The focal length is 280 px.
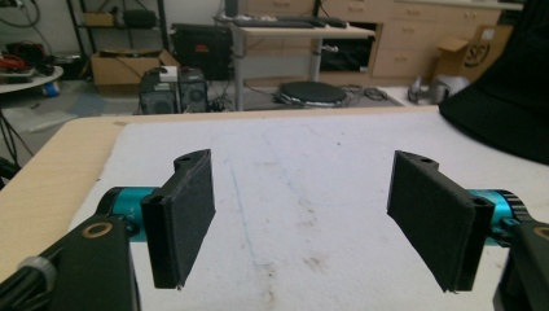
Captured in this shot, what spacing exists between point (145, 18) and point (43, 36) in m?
0.886

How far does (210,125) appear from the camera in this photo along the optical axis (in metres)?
0.400

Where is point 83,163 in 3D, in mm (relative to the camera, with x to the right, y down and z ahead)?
(-222, 10, 325)

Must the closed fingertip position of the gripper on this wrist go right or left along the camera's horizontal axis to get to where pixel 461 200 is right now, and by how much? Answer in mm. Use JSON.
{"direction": "right", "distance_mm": 37}

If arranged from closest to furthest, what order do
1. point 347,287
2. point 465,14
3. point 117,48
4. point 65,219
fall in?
point 347,287 → point 65,219 → point 117,48 → point 465,14

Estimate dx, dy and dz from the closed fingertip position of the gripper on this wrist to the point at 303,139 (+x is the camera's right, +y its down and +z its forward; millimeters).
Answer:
(29, -29, 265)

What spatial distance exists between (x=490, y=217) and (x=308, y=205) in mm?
198

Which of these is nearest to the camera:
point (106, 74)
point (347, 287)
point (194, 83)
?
point (347, 287)

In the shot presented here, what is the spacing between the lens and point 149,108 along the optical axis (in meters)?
1.408

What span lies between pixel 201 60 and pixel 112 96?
861mm

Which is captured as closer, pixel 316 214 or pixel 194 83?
pixel 316 214

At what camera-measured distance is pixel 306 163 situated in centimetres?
32.4

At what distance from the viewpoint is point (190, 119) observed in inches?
16.64

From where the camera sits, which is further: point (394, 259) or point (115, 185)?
point (115, 185)

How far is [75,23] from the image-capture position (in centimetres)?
239.3

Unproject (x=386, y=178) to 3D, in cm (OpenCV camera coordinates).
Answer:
(12.3, 2.5, 30.9)

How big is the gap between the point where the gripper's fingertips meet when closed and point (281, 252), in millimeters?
120

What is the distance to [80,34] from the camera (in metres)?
2.491

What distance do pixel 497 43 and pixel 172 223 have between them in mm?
3442

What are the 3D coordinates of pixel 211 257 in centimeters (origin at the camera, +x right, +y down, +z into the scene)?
(-4.6, 7.5, 20.6)

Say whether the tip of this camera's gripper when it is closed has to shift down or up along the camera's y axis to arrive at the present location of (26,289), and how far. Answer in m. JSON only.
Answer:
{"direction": "down", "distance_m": 0.018}

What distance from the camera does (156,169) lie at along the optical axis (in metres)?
0.301

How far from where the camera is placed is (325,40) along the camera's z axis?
2.640 metres

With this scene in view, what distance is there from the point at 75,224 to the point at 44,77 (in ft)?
8.417

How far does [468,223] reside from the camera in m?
0.068

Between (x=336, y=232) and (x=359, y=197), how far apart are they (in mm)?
58

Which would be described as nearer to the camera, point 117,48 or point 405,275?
point 405,275
